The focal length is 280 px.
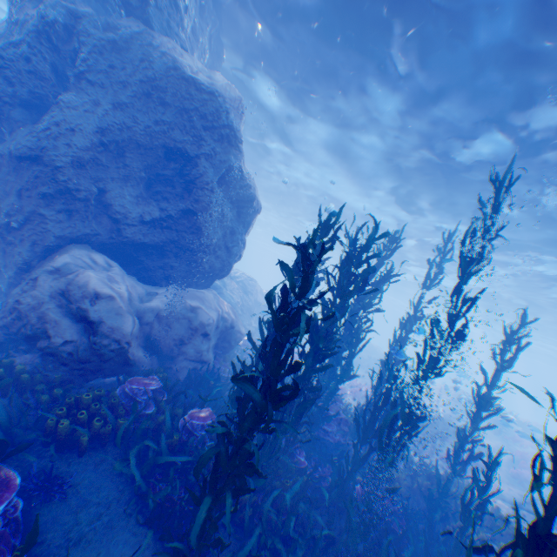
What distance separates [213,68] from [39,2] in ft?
19.4

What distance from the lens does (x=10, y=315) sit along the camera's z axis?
6.72 meters

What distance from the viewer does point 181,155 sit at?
872 cm

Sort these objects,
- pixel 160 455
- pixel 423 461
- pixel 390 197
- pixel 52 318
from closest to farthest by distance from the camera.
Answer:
pixel 160 455 < pixel 52 318 < pixel 423 461 < pixel 390 197

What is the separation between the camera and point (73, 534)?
171 inches

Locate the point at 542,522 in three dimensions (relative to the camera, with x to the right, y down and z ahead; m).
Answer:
(2.58, 2.39, 2.72)

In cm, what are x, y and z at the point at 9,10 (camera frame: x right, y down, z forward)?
(-752, -747, 777)

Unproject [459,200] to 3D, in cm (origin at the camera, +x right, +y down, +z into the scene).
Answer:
(955, -412, 1473)

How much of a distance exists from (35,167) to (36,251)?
2228 millimetres

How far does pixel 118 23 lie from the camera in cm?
773

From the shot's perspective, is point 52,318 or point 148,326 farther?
point 148,326

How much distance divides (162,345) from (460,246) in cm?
789

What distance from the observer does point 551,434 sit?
30.9m

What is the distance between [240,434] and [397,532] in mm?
5845

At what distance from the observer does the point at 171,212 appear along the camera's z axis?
364 inches

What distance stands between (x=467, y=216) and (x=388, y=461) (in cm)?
1532

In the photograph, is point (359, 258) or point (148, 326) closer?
point (359, 258)

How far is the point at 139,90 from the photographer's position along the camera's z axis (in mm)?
7863

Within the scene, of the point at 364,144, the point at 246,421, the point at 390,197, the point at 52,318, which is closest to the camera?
the point at 246,421

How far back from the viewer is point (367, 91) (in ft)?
34.7

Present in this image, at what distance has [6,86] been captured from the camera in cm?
749

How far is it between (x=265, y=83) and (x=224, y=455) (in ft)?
47.3

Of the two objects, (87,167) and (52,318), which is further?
(87,167)
